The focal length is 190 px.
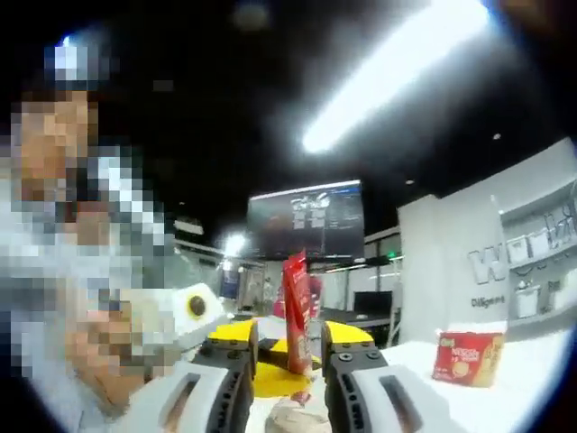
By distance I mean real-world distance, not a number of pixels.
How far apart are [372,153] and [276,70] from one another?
144.2cm

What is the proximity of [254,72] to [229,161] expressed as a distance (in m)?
1.369

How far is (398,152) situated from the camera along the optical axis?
6.138 feet

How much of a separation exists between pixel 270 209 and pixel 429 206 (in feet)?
8.592

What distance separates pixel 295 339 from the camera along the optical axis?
0.104 metres

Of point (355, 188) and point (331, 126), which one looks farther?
point (331, 126)

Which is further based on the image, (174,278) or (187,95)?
(174,278)

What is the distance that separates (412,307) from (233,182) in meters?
3.264

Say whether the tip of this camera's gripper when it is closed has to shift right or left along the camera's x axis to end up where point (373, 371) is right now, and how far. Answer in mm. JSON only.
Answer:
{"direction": "right", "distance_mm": 20}

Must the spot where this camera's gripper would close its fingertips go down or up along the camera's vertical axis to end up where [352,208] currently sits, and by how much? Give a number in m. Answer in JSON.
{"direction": "up", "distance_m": 0.158}

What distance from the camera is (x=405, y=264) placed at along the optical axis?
2.496 meters

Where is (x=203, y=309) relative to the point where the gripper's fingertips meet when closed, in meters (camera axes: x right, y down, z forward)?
(-0.106, 0.027, 0.054)

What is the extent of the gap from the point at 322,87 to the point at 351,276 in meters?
4.153

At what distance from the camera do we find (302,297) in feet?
0.338

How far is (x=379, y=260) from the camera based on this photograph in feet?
12.479

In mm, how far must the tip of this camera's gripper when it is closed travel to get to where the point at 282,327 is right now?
700

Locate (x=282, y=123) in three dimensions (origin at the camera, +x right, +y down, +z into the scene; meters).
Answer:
(-0.077, -1.178, 1.778)

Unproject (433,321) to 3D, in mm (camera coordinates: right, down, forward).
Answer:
(1906, 1162, 1809)

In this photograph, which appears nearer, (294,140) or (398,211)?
(294,140)

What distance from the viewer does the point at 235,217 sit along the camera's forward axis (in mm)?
3867

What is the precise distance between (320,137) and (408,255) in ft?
6.990

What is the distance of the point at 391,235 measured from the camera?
3.647m

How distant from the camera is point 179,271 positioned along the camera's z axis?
14.846ft

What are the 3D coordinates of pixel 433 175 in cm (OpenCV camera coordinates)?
(198.7, -81.7, 200.7)

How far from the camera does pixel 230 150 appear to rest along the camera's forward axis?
220.2cm

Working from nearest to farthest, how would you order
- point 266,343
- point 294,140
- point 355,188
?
point 266,343 < point 355,188 < point 294,140

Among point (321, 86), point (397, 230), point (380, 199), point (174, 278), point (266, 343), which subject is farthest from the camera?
point (174, 278)
